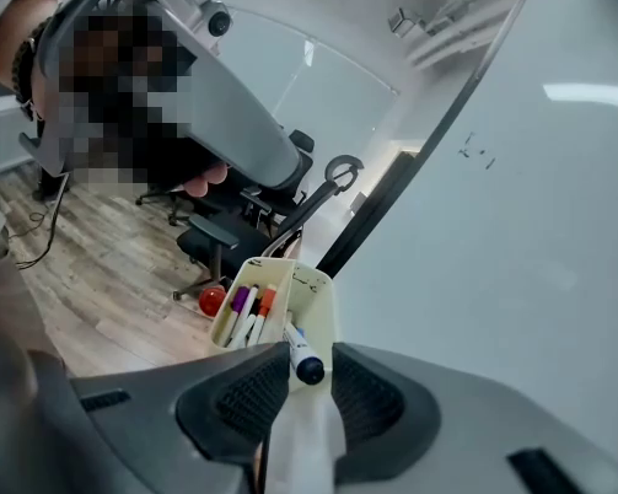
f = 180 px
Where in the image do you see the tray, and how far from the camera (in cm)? x=315, y=297, 23 cm
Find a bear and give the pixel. not in this picture
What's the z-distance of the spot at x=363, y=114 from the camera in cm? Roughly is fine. 199 cm
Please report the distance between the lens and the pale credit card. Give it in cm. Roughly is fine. not found
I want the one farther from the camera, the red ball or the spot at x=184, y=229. the spot at x=184, y=229
